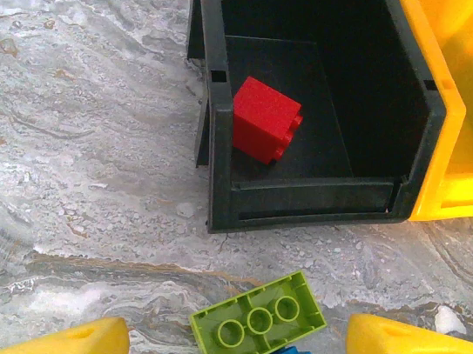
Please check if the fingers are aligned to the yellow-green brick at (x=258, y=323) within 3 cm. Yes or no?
no

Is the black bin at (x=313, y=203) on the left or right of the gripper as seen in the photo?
right

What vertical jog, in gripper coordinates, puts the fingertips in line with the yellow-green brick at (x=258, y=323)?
down: 6.0 cm

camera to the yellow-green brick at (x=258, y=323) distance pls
about 17.7 cm

